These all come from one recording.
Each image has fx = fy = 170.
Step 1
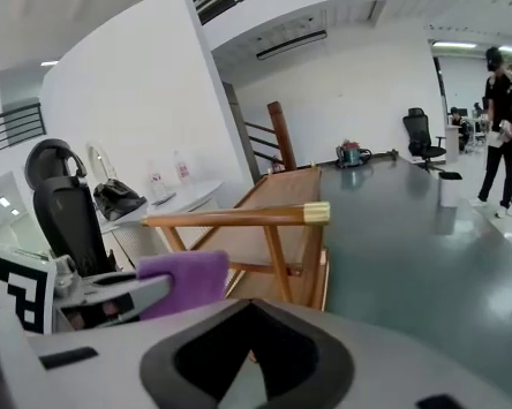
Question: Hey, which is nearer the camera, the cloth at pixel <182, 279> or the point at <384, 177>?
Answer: The cloth at pixel <182, 279>

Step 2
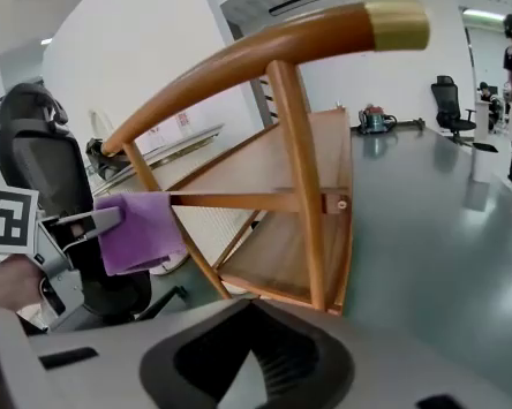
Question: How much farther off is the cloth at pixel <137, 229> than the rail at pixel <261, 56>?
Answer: 14.4 centimeters

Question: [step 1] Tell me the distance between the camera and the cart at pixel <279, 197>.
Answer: 61.7 centimeters

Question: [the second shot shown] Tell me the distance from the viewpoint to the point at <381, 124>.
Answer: 228.5 centimeters

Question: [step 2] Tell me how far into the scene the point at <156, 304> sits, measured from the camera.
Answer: 70.7 centimeters

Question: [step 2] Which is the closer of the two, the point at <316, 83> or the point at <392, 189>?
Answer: The point at <392, 189>

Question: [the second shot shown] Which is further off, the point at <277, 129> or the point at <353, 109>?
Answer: The point at <353, 109>

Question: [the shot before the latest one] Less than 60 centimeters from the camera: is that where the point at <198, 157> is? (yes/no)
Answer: No

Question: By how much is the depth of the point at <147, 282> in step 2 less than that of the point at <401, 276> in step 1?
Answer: 25.5 centimeters

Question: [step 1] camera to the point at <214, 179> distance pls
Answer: 106.6 centimeters

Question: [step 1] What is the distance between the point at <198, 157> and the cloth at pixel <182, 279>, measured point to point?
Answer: 97.2 centimeters

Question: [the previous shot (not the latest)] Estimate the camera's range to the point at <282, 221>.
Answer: 22.3 centimeters

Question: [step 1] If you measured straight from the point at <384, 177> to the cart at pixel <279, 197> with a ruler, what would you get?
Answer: 213.9 centimeters

